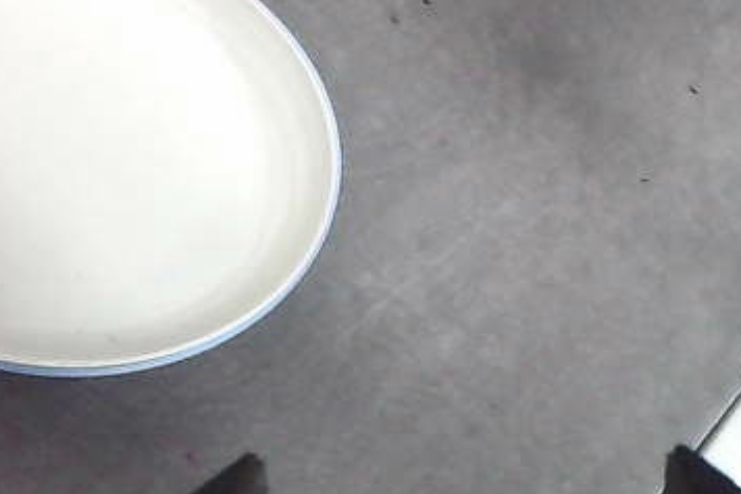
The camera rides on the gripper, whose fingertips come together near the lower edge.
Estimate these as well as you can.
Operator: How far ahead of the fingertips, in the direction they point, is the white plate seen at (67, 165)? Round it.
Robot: about 23 cm
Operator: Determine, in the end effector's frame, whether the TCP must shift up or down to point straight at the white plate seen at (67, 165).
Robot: down
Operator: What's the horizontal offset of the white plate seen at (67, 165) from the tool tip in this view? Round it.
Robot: 15 cm left
